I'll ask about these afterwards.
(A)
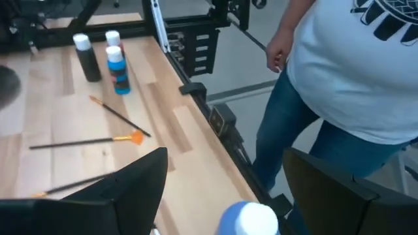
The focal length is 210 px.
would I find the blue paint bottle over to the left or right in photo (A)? Left.
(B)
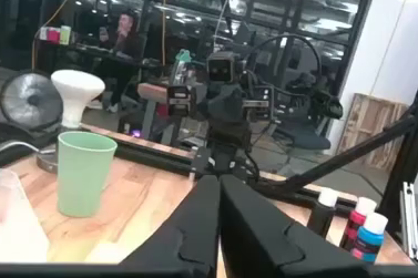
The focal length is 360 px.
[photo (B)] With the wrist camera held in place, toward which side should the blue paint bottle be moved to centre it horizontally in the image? Left.
